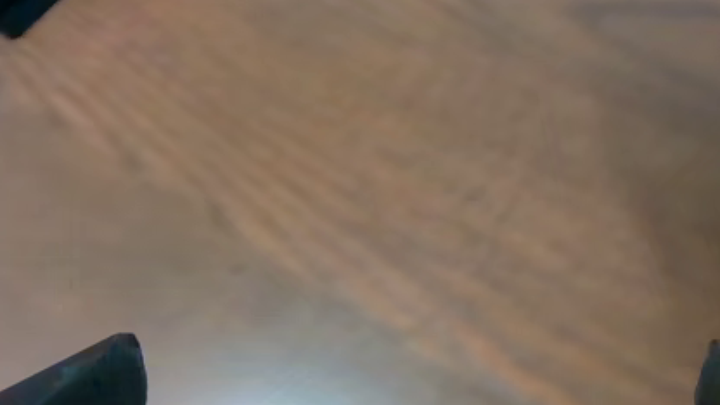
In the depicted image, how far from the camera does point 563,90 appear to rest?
350 mm

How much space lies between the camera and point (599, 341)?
30.1cm

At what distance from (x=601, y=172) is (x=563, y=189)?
1.01 inches

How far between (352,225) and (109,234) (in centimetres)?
17.4

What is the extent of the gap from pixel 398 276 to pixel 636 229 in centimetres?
14.3

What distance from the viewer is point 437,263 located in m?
0.340

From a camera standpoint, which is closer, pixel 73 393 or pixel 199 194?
pixel 73 393

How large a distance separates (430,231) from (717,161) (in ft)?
0.580

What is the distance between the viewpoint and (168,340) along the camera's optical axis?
0.373m

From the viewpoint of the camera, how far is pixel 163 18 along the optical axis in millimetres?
459

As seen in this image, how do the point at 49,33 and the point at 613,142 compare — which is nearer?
the point at 613,142

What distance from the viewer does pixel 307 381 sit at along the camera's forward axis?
34.0 cm

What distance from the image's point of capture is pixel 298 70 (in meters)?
0.410

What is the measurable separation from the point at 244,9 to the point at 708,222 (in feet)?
1.173

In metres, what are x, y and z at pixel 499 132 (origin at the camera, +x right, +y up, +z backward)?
(0.090, 0.045, -0.354)

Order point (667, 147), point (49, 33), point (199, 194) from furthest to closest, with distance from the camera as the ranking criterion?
point (49, 33) > point (199, 194) > point (667, 147)

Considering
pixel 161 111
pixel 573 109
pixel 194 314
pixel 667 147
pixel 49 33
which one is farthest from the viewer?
pixel 49 33

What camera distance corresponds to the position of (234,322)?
1.194 ft

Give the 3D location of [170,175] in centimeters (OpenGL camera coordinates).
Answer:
(-13.2, 1.9, -41.0)

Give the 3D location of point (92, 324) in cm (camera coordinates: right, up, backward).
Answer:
(-17.3, -7.9, -39.1)

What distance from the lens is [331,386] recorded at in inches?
13.21

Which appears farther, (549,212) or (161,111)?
(161,111)

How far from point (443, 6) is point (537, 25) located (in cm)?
6.9
